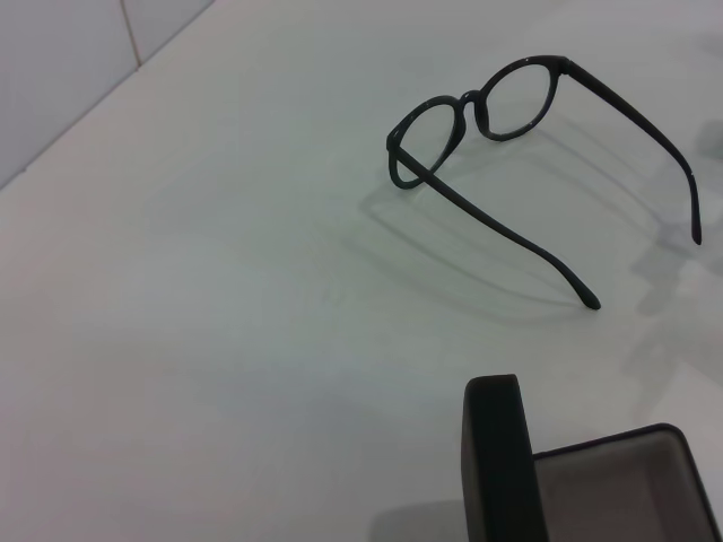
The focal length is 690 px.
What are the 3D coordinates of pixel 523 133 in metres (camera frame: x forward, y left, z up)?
(0.476, -0.117, 0.097)

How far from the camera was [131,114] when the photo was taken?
50.6cm

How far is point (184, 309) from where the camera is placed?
1.216 ft

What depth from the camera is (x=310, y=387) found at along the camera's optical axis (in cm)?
33.2

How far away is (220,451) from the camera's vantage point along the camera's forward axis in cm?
31.0

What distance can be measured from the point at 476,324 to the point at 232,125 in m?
0.243

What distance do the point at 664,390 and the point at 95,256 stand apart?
312mm

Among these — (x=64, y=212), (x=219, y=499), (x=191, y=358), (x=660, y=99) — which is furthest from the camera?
(x=660, y=99)

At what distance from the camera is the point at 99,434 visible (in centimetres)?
31.9

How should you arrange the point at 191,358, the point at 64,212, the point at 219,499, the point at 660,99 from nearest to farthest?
the point at 219,499, the point at 191,358, the point at 64,212, the point at 660,99

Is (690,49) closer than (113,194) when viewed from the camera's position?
No

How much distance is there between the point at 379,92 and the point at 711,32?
286mm

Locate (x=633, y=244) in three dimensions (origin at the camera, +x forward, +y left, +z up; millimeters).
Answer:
(395, -159, 17)

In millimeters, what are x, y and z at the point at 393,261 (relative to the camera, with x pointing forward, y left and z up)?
(392, -22, 8)

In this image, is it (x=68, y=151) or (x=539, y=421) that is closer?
(x=539, y=421)

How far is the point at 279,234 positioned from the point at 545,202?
16.4 cm

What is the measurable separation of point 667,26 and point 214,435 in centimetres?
50.5

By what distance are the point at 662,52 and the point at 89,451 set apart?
50.3cm

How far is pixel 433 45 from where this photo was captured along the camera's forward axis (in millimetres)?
569

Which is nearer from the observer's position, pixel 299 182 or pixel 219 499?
pixel 219 499

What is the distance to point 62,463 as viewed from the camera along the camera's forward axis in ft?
1.012

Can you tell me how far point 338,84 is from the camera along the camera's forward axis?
531mm

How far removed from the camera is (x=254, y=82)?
534 millimetres
